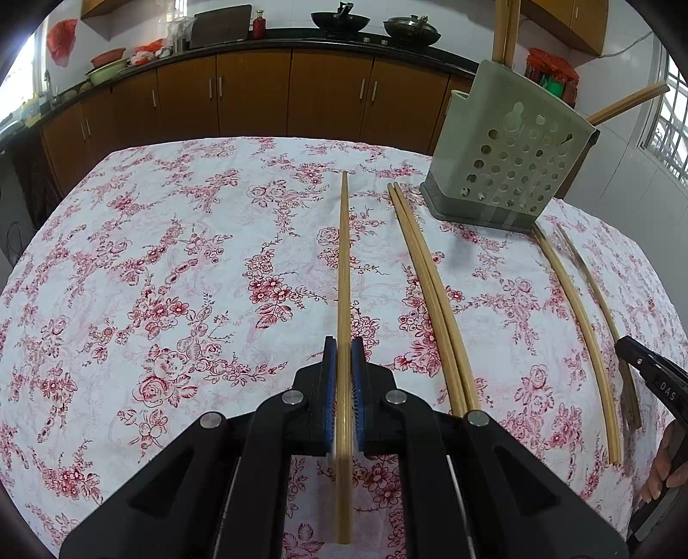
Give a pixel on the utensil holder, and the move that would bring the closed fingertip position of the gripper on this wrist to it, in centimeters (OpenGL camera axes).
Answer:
[511,171], offset (14.2, 12.5, -4.7)

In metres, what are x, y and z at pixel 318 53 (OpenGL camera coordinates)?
(-0.112, 1.031, -0.880)

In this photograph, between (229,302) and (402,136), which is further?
(402,136)

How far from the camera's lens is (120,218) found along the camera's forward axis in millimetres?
172

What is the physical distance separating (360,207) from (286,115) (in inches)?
48.41

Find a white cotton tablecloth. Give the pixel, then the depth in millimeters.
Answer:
(171, 257), 153 millimeters

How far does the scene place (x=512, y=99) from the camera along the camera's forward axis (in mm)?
123

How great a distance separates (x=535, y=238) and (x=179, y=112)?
5.266 ft

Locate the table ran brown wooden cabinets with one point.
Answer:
(257, 94)

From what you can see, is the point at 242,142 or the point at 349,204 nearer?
the point at 349,204

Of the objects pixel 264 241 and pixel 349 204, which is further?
pixel 349 204

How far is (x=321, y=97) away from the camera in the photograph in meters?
1.06

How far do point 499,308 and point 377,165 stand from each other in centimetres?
19.1

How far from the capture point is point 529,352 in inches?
5.57

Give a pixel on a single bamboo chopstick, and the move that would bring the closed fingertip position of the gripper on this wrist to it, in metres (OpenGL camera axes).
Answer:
(344, 257), offset (0.001, 0.048, -0.038)

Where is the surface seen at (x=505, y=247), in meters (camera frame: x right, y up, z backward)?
(0.151, 0.030, -0.212)

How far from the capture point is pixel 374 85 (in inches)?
39.79

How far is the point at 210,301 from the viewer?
13.8 cm

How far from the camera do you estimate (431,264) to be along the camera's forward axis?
17.3cm

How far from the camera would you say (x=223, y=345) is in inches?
4.86

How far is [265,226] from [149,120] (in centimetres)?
160.6
